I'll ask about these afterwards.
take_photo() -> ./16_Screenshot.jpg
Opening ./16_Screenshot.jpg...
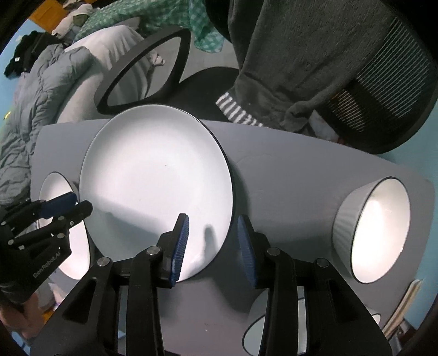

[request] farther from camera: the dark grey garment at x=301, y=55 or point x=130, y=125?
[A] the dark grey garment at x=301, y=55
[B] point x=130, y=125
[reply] A
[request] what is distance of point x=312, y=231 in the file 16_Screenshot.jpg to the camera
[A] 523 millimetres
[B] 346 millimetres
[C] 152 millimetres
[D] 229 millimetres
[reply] C
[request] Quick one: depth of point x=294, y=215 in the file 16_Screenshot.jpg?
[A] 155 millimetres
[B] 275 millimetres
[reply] A
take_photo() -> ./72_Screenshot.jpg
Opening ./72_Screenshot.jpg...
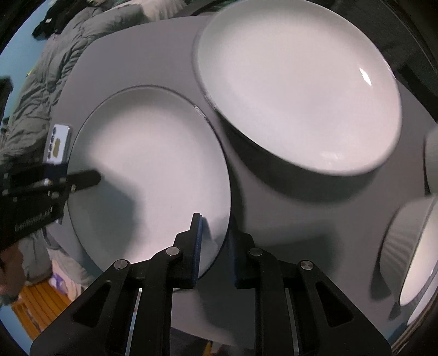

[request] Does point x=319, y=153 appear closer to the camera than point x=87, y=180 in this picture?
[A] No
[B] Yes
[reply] B
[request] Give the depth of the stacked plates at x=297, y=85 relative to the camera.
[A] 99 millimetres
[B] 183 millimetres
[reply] A
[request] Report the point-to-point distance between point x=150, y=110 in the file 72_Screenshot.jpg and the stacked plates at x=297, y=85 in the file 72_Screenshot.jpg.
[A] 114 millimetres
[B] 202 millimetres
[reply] A
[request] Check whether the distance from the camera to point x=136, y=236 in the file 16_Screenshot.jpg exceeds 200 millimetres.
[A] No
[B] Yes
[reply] A
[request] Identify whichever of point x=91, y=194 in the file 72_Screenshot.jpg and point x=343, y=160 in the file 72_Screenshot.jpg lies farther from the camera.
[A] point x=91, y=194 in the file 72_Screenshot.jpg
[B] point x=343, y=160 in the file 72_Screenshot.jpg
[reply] A
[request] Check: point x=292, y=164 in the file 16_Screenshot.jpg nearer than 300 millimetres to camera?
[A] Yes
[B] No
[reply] A
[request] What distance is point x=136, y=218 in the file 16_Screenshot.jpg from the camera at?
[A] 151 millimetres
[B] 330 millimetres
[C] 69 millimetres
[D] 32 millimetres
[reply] A
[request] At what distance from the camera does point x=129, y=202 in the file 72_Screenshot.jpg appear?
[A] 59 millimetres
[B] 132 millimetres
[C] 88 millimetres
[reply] B
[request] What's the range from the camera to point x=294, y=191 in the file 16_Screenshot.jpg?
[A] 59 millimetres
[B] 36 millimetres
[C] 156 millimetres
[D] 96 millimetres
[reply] C
